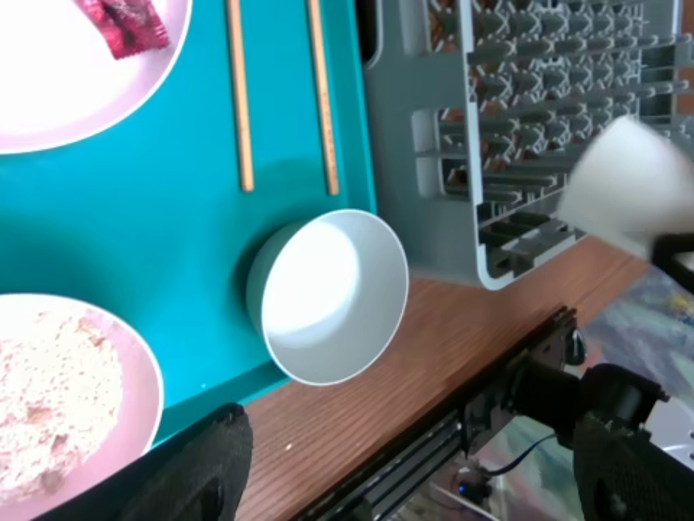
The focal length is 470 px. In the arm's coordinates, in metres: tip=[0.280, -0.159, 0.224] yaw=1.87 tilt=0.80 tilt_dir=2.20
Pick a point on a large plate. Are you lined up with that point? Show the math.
Large plate: at (42, 87)
Going straight down, the gripper lands at: (119, 254)
Error right in the image ≈ -0.024 m
Error up in the image ≈ 0.086 m
Image right, in the arm's axes = (cos(yaw), sin(yaw)) = (cos(1.87), sin(1.87)) = (-0.295, 0.956)
Image up, in the arm's axes = (-sin(yaw), cos(yaw)) = (-0.956, -0.295)
Move = error right × image right + error up × image up = -0.024 × (-0.295, 0.956) + 0.086 × (-0.956, -0.295) = (-0.075, -0.048) m
Target = tip + move = (0.280, -0.159) + (-0.075, -0.048) = (0.205, -0.207) m
Length of the move = √((-0.075)² + (-0.048)²) = 0.089 m
Lined up (within 0.02 m)? 0.089 ≥ 0.02, so no
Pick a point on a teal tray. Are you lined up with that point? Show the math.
Teal tray: at (113, 222)
Going straight down, the gripper lands at: (119, 254)
Error right in the image ≈ -0.001 m
Error up in the image ≈ 0.018 m
Image right, in the arm's axes = (cos(yaw), sin(yaw)) = (cos(1.87), sin(1.87)) = (-0.295, 0.956)
Image up, in the arm's axes = (-sin(yaw), cos(yaw)) = (-0.956, -0.295)
Move = error right × image right + error up × image up = -0.001 × (-0.295, 0.956) + 0.018 × (-0.956, -0.295) = (-0.017, -0.006) m
Target = tip + move = (0.280, -0.159) + (-0.017, -0.006) = (0.263, -0.165) m
Length of the move = √((-0.017)² + (-0.006)²) = 0.018 m
Lined up (within 0.02 m)? 0.018 < 0.02, so yes
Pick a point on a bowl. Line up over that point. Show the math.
Bowl: at (328, 282)
Going straight down, the gripper lands at: (119, 254)
Error right in the image ≈ 0.135 m
Error up in the image ≈ -0.041 m
Image right, in the arm's axes = (cos(yaw), sin(yaw)) = (cos(1.87), sin(1.87)) = (-0.295, 0.956)
Image up, in the arm's axes = (-sin(yaw), cos(yaw)) = (-0.956, -0.295)
Move = error right × image right + error up × image up = 0.135 × (-0.295, 0.956) + (-0.041) × (-0.956, -0.295) = (-0.001, 0.141) m
Target = tip + move = (0.280, -0.159) + (-0.001, 0.141) = (0.279, -0.018) m
Length of the move = √((-0.001)² + 0.141²) = 0.141 m
Lined up already (within 0.02 m)? 0.141 ≥ 0.02, so no
